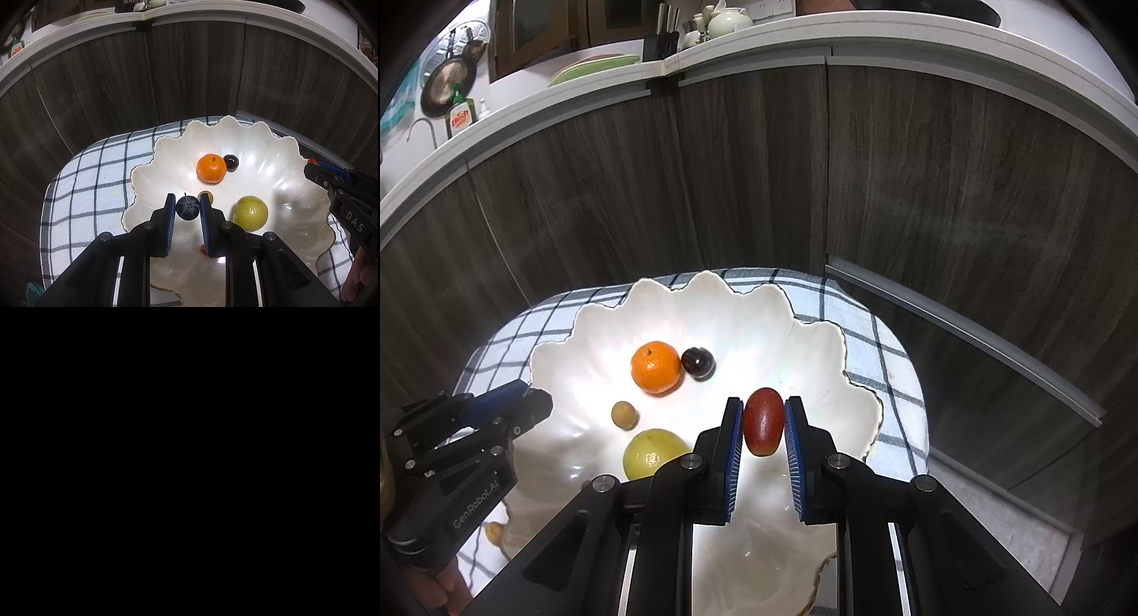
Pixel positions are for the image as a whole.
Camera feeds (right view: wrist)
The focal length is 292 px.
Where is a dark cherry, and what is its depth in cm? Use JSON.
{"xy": [699, 362], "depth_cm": 23.9}
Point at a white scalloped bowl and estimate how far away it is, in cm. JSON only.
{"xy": [807, 346], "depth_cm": 21.1}
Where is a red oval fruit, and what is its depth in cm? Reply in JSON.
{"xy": [762, 427], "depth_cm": 11.2}
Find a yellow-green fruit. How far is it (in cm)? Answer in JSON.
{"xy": [652, 451], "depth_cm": 15.7}
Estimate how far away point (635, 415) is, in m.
0.218
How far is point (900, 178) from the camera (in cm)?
30.5
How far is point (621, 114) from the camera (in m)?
0.415
